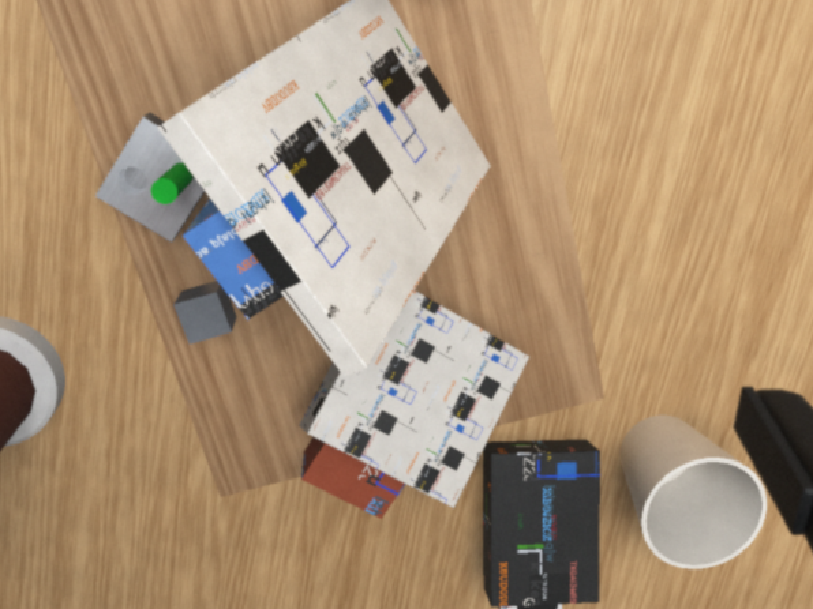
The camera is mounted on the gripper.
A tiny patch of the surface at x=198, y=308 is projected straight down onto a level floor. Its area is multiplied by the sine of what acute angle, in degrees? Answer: 90 degrees
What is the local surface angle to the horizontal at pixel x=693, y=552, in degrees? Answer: 81 degrees
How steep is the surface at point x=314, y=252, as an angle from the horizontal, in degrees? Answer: 62 degrees
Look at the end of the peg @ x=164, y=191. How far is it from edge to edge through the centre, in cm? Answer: 1.5 centimetres
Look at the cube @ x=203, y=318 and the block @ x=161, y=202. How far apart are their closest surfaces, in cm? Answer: 3.8 centimetres
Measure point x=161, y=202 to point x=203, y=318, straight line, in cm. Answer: 10.1 centimetres
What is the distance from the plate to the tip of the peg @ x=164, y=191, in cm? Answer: 5.5 centimetres
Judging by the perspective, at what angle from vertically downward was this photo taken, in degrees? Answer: 20 degrees
